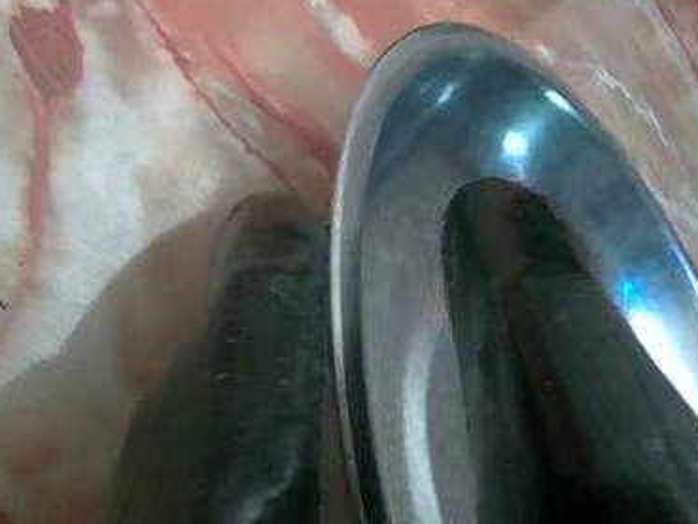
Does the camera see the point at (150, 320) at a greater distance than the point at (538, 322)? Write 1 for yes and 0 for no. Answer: 1
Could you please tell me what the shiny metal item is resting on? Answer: The shiny metal dish is on a pink and white marbled surface.
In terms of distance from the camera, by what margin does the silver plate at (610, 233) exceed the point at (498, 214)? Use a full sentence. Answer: The camera's distance to the silver plate at (610, 233) is greater than its distance to the point at (498, 214) by 127 mm.
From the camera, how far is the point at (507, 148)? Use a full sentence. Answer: The point at (507, 148) appears at a camera distance of 201 mm.
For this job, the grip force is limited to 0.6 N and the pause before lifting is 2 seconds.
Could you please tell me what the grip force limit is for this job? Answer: The grip force limit is 0.6 N.
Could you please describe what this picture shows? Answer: A close-up view shows dark gripper fingers at a shiny, rounded metal dish on a pink and white marbled surface.
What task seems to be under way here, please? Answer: The gripper seems to be grasping or releasing a metal dish by its rim.
